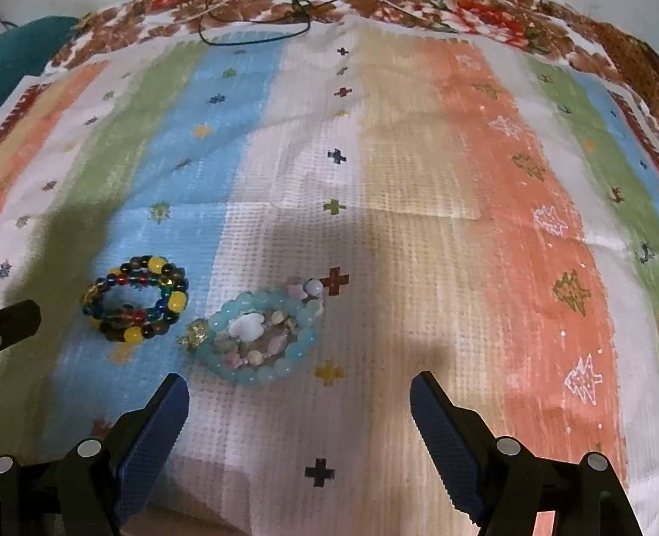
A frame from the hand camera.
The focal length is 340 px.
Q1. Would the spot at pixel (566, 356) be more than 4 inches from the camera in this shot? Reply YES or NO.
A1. YES

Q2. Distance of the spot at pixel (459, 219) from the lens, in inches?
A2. I'd say 9.7 inches.

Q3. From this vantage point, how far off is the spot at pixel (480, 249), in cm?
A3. 23.3 centimetres, roughly.

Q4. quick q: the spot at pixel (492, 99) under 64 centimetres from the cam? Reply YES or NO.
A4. YES

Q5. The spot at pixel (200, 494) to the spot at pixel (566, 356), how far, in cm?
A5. About 25.5 centimetres, straight-line.

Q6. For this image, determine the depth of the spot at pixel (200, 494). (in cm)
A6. 15.2 centimetres.

